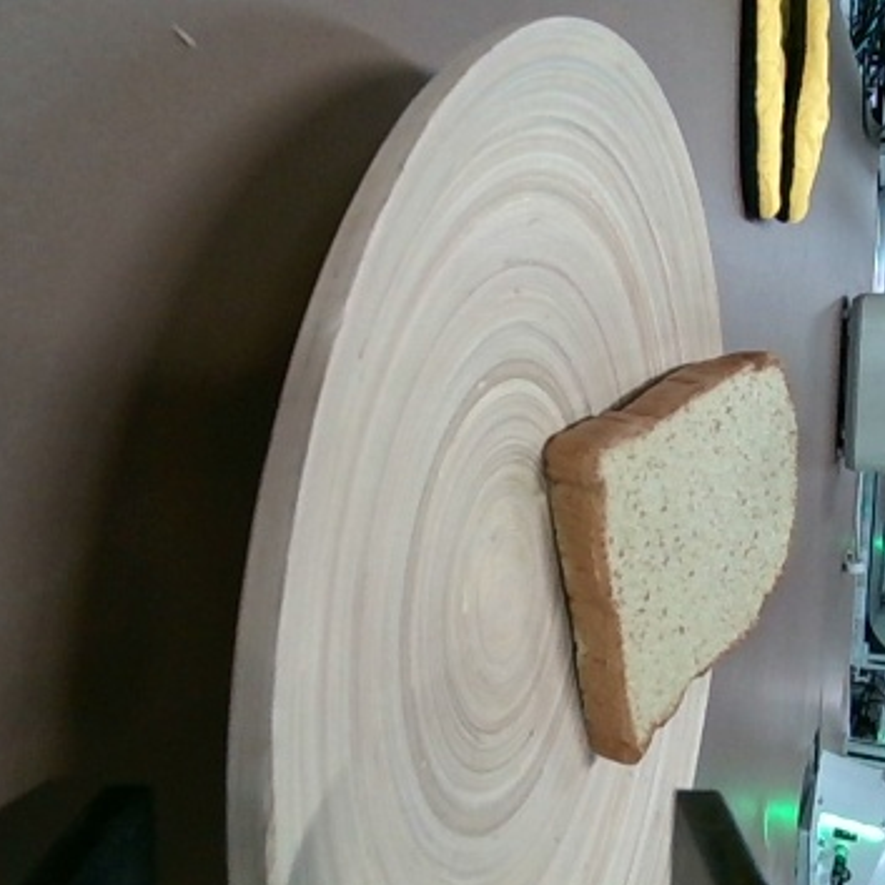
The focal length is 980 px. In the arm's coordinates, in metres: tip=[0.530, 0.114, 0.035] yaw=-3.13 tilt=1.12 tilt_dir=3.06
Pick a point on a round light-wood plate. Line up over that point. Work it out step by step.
Round light-wood plate: at (450, 876)
Where the gripper would land: (317, 791)
Offset right in the picture ≈ 0.063 m
Offset up in the picture ≈ -0.056 m
Picture right, in the arm's axes = (cos(yaw), sin(yaw)) = (cos(-3.13), sin(-3.13)) = (-1.000, -0.012)
Picture up, in the arm's axes = (-sin(yaw), cos(yaw)) = (0.012, -1.000)
Move = offset right × picture right + offset up × picture up = 0.063 × (-1.000, -0.012) + (-0.056) × (0.012, -1.000) = (-0.064, 0.055) m
Target = tip + move = (0.530, 0.114) + (-0.064, 0.055) = (0.466, 0.169) m
Distance to move = √((-0.064)² + 0.055²) = 0.084 m
Lined up already (within 0.02 m)? 0.084 ≥ 0.02, so no
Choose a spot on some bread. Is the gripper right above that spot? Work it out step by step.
Bread: at (673, 490)
Where the gripper would land: (317, 791)
Offset right in the picture ≈ 0.183 m
Offset up in the picture ≈ 0.020 m
Picture right, in the arm's axes = (cos(yaw), sin(yaw)) = (cos(-3.13), sin(-3.13)) = (-1.000, -0.012)
Picture up, in the arm's axes = (-sin(yaw), cos(yaw)) = (0.012, -1.000)
Move = offset right × picture right + offset up × picture up = 0.183 × (-1.000, -0.012) + 0.020 × (0.012, -1.000) = (-0.183, -0.022) m
Target = tip + move = (0.530, 0.114) + (-0.183, -0.022) = (0.347, 0.092) m
Distance to move = √((-0.183)² + (-0.022)²) = 0.184 m
Lined up (within 0.02 m)? 0.184 ≥ 0.02, so no
